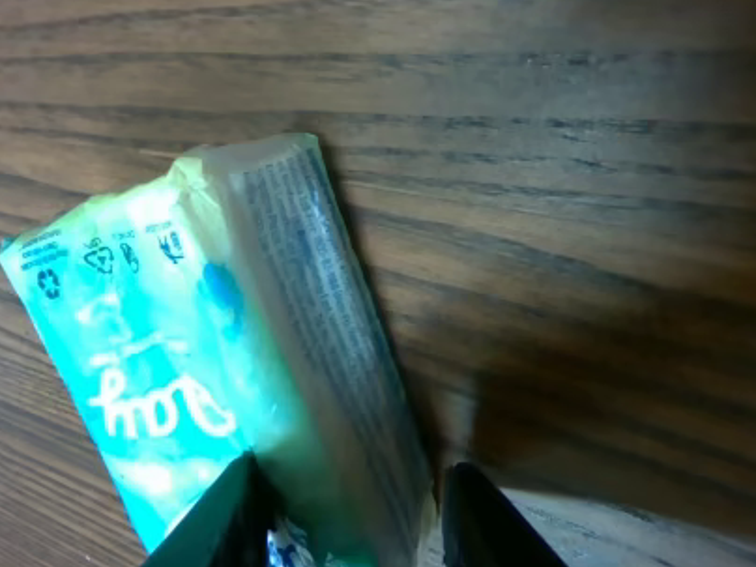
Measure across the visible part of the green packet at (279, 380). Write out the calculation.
True span ≈ 5.0 cm
Edge pixels: (98, 444), (386, 344)
Span in pixels = √((386 − 98)² + (444 − 344)²) = 305 px
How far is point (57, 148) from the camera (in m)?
0.120
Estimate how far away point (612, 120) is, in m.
0.076
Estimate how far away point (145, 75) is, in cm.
10.5
